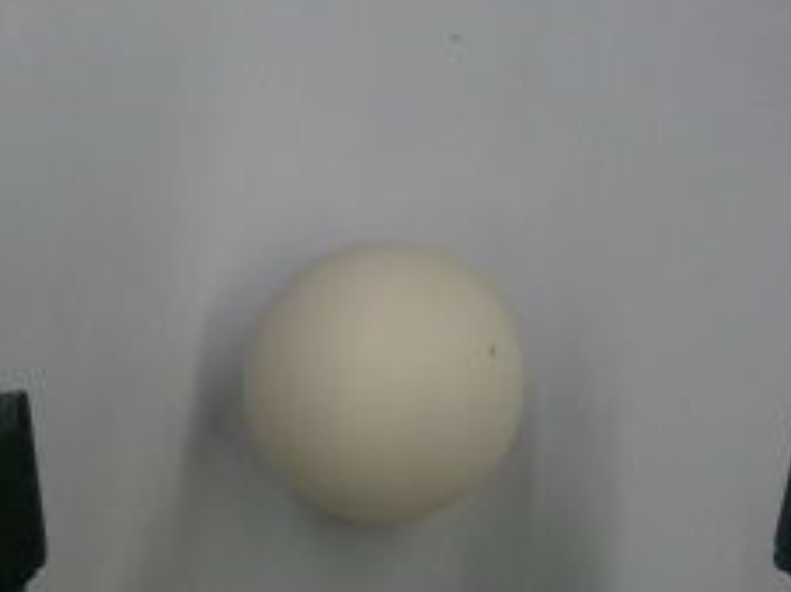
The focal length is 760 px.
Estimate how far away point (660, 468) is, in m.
0.13
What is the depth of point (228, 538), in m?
0.13
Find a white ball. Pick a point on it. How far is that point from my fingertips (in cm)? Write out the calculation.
Where the fingertips would meet: at (406, 419), depth ≈ 11.4 cm
White ball: at (385, 374), depth ≈ 9.5 cm
Forward = object depth − fingertip depth = 9.5 − 11.4 = -1.9 cm
Right of the fingertips ≈ -0.4 cm
Down from the fingertips ≈ -0.7 cm
Straight-line distance = √(forward² + right² + down²) = √((-1.9)² + (-0.4)² + (-0.7)²) = 2.1 cm
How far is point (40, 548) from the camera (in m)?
0.08
